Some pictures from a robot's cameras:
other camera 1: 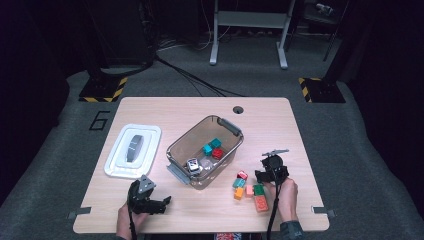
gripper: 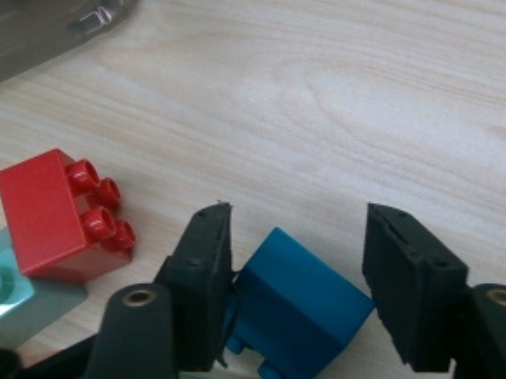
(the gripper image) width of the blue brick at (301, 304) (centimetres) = 2.9
